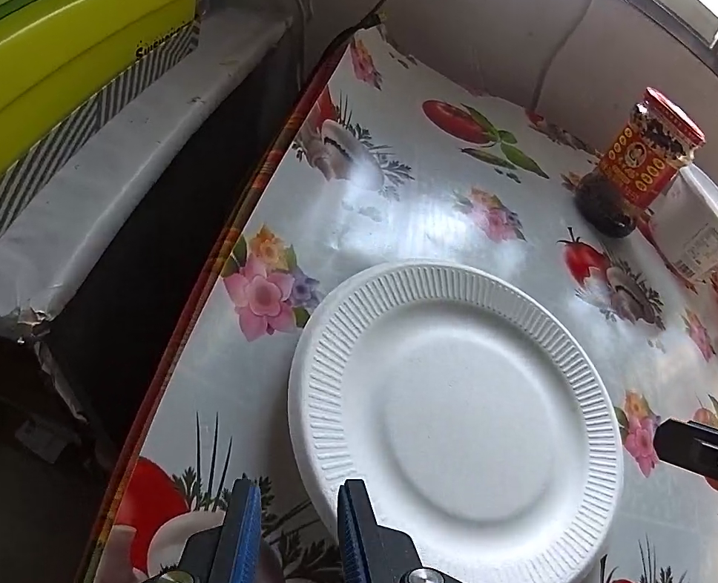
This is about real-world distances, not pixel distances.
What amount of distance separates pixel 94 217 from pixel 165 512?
0.169 metres

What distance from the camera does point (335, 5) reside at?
1.541 ft

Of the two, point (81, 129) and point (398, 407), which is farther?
point (81, 129)

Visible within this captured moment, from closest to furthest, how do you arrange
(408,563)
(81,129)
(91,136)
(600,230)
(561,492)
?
(408,563), (561,492), (81,129), (91,136), (600,230)

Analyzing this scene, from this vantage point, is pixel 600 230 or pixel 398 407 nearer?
pixel 398 407

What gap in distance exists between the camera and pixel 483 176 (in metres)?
0.348

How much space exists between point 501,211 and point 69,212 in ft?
0.934

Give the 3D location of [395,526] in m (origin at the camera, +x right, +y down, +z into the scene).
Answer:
(0.016, 0.087, 0.154)

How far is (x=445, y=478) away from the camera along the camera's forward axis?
18.0 cm

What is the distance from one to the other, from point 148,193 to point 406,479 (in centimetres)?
23.8

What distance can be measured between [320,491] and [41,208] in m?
0.220

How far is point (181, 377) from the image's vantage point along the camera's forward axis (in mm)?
159

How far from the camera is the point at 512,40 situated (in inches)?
18.61

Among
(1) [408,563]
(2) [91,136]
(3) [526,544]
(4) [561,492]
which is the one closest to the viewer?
(1) [408,563]

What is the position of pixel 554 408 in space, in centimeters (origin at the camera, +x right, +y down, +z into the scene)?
(10.5, 5.7, 22.1)

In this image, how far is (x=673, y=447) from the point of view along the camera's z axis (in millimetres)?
162

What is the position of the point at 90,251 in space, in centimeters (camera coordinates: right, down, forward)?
(-14.1, -2.7, 21.3)

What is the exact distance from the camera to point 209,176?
1.302ft

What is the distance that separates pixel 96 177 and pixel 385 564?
0.869ft

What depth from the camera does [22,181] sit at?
0.198 m

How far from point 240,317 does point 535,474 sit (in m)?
0.156

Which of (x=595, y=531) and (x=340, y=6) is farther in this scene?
(x=340, y=6)

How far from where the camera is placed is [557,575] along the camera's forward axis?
15.3 cm
